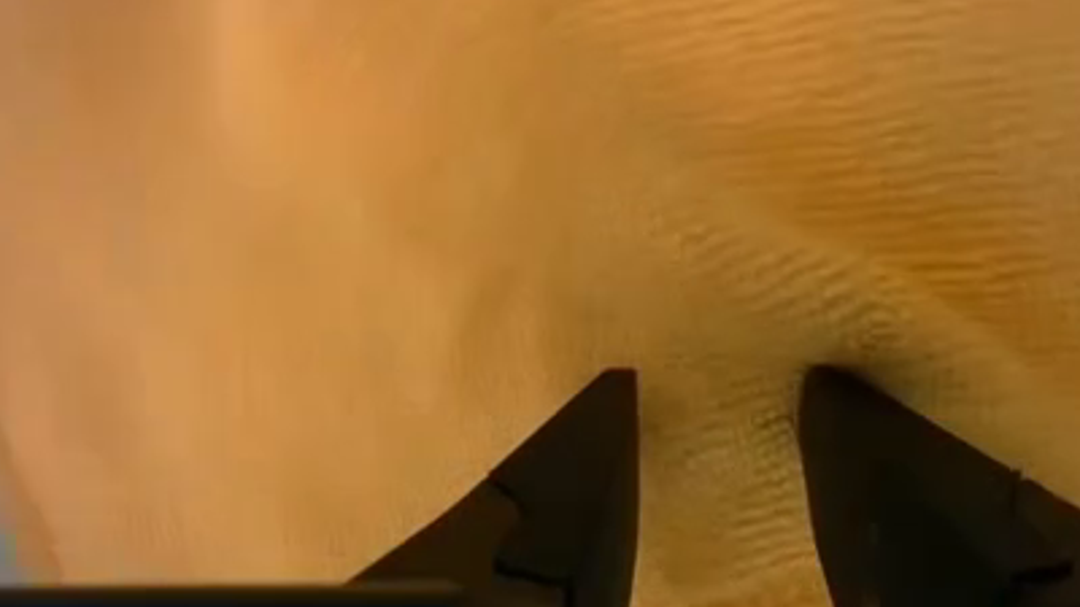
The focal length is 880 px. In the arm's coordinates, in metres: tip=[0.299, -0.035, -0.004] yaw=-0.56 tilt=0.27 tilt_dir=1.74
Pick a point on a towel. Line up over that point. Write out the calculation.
Towel: at (346, 101)
Spot straight below the gripper: (709, 415)
Error right in the image ≈ -0.047 m
Error up in the image ≈ 0.039 m
Image right, in the arm's axes = (cos(yaw), sin(yaw)) = (cos(-0.56), sin(-0.56)) = (0.847, -0.531)
Image up, in the arm's axes = (-sin(yaw), cos(yaw)) = (0.531, 0.847)
Move = error right × image right + error up × image up = -0.047 × (0.847, -0.531) + 0.039 × (0.531, 0.847) = (-0.019, 0.058) m
Goal = tip + move = (0.299, -0.035) + (-0.019, 0.058) = (0.280, 0.023) m
Length of the move = √((-0.019)² + 0.058²) = 0.061 m
Lined up before the move (within 0.02 m)? 0.061 ≥ 0.02, so no
